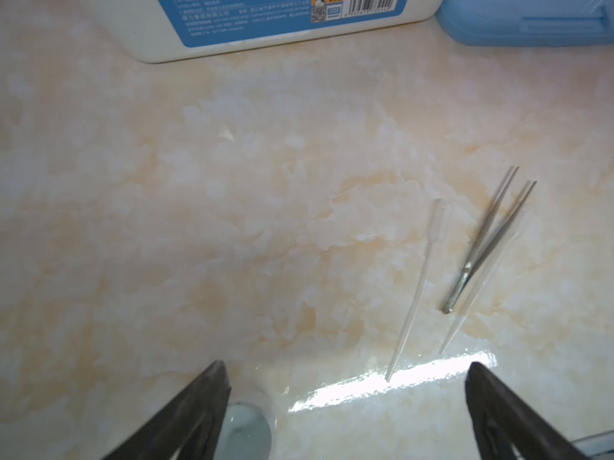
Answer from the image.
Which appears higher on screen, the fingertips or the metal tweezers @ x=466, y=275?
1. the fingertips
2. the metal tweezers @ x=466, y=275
2. the metal tweezers @ x=466, y=275
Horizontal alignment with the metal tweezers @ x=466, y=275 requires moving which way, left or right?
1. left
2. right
2. right
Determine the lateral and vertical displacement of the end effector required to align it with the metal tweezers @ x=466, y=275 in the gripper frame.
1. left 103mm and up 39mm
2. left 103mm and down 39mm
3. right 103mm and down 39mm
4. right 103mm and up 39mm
3. right 103mm and down 39mm
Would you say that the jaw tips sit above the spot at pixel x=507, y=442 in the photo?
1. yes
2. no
1. yes
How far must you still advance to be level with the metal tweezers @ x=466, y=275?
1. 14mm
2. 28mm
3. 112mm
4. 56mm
3. 112mm
